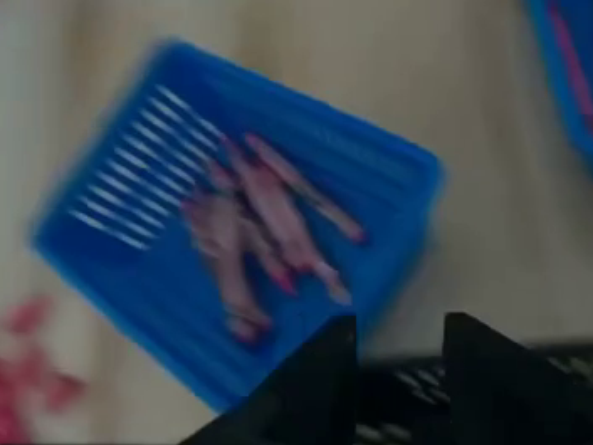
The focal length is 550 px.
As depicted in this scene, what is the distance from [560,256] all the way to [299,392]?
0.17 metres

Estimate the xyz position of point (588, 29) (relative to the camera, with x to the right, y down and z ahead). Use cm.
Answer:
(13.1, -8.7, 23.2)

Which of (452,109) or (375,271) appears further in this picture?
(452,109)

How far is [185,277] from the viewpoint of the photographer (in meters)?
0.28

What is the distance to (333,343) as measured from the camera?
0.287 feet

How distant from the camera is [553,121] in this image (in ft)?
0.75

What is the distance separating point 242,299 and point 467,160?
118 mm

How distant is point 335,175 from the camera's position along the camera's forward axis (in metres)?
0.25

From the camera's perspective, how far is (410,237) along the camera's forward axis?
185 mm

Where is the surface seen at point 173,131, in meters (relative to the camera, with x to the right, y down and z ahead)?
(-0.059, -0.044, 0.277)

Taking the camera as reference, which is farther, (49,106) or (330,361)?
(49,106)

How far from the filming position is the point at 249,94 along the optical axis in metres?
0.24

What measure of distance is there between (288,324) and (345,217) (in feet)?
0.18

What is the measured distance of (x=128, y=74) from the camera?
355 millimetres

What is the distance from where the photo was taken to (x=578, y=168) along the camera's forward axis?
0.22m

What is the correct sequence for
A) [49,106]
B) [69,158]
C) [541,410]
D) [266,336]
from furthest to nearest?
1. [49,106]
2. [69,158]
3. [266,336]
4. [541,410]

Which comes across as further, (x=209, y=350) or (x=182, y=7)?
(x=182, y=7)

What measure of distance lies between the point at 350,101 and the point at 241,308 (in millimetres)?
117

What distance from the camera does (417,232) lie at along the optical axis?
200mm

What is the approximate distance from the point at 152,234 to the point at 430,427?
0.17 meters

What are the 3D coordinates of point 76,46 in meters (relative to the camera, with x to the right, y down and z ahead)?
(-0.145, -0.118, 0.387)

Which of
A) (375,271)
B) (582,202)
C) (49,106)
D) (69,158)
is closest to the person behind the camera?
(375,271)

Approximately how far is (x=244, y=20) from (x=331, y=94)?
0.277 ft
